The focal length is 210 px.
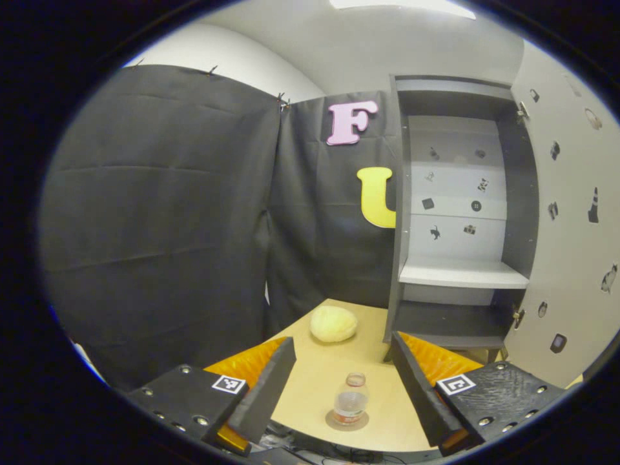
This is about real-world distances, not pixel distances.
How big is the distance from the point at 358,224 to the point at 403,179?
0.507 m

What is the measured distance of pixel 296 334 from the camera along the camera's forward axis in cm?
70.6

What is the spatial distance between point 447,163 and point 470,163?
9.2 centimetres

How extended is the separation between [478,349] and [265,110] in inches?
62.15

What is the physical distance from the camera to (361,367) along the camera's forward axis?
49.4 cm

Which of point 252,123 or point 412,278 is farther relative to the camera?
point 252,123

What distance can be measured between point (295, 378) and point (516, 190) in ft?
3.088

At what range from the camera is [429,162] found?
0.611 metres

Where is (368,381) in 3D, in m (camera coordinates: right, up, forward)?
(0.143, -0.485, 0.426)

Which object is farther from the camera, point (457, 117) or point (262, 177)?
point (262, 177)

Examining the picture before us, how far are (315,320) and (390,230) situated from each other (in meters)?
0.512

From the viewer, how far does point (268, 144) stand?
1.097 m

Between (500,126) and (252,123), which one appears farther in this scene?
(252,123)

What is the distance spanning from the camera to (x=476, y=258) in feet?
1.796

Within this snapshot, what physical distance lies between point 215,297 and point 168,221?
45.8cm

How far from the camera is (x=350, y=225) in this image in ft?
3.044

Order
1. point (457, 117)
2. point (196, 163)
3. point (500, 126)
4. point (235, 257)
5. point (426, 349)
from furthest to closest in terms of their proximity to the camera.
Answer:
point (235, 257) > point (196, 163) > point (457, 117) > point (500, 126) > point (426, 349)

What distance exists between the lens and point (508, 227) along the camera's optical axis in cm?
45.3

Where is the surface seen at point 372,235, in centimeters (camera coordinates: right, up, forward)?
(27.1, -1.4, 87.1)

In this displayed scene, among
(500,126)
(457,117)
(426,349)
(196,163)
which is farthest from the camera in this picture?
(196,163)

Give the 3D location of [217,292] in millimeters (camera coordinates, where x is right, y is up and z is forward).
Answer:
(-466, -329, 912)

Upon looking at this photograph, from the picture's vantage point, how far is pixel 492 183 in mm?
495

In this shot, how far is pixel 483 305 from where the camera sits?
0.505 meters
